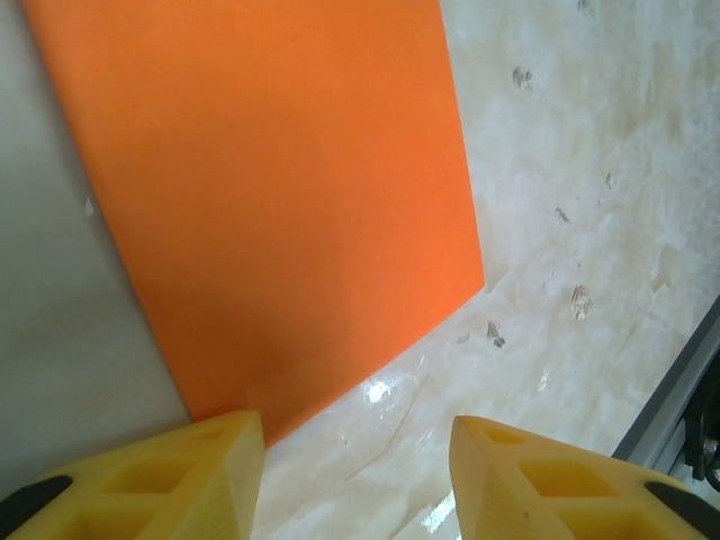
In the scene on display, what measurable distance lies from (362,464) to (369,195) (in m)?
0.07

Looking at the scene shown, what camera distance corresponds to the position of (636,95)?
20.4 centimetres

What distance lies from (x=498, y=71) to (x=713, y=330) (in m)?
0.34

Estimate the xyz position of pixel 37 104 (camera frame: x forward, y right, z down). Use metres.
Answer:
(0.066, -0.047, -0.026)

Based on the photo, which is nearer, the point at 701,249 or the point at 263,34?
the point at 263,34

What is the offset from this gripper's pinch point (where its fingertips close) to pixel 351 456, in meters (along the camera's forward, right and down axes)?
(0.021, -0.001, 0.013)

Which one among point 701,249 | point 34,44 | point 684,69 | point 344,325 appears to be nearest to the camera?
point 34,44

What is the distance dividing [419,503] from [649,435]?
0.730 feet

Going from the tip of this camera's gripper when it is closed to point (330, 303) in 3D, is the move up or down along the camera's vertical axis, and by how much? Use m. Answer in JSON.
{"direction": "up", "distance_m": 0.027}

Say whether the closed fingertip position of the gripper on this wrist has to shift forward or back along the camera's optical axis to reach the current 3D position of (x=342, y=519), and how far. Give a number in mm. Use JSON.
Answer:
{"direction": "forward", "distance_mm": 22}

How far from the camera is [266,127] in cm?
8.9

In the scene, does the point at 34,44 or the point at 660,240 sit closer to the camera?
the point at 34,44

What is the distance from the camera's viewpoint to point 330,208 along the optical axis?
0.332 ft

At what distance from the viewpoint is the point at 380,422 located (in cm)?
12.1

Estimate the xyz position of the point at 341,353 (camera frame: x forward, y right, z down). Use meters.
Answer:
(0.108, -0.003, 0.019)

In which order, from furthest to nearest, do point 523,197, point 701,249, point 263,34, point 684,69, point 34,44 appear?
1. point 701,249
2. point 684,69
3. point 523,197
4. point 263,34
5. point 34,44

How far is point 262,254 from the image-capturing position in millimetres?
92

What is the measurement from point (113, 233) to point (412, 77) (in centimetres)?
8.1

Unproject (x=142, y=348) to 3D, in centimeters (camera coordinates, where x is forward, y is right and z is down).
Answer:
(7.9, -3.8, 1.3)

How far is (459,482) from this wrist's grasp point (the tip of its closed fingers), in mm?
22

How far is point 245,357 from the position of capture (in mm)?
92

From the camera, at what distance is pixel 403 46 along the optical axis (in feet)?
0.36

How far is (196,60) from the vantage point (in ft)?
0.26

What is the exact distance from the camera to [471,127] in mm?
131

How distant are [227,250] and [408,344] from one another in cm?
5.9

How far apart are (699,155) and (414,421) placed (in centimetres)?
27.3
